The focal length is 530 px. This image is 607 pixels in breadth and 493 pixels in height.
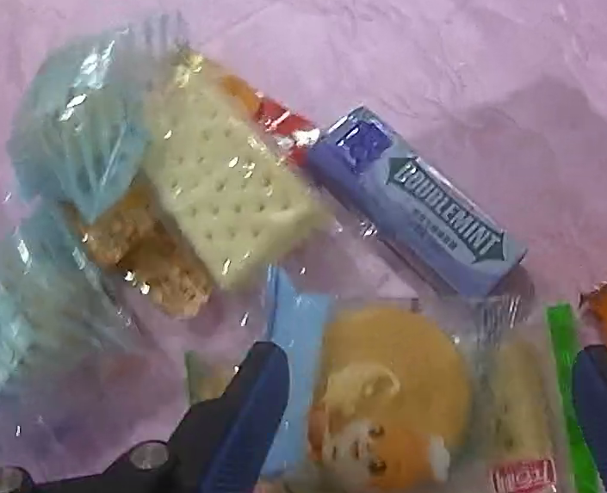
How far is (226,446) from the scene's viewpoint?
3.32 inches

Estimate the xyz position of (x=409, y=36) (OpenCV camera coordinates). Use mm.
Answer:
(36, -75, 175)

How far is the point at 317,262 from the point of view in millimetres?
156

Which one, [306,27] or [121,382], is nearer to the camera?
[121,382]

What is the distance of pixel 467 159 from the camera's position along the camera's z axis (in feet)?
0.512

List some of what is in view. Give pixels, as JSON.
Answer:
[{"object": "blue gum pack", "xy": [419, 206]}, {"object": "green stick", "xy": [570, 400]}, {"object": "round bun", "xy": [393, 400]}]

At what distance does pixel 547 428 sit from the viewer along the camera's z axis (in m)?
0.126

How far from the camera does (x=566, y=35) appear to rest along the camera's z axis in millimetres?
163

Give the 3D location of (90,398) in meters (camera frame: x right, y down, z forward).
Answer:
(-0.070, 0.048, 0.156)

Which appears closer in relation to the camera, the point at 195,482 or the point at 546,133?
the point at 195,482

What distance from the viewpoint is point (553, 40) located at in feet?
0.537

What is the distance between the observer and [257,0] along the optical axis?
195mm

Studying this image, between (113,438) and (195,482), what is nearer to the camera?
(195,482)

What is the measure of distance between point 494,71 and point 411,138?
0.128 ft

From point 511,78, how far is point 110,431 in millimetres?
175

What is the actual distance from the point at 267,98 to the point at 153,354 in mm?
91

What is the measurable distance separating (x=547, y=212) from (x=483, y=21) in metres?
0.078

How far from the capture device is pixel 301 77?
0.585ft
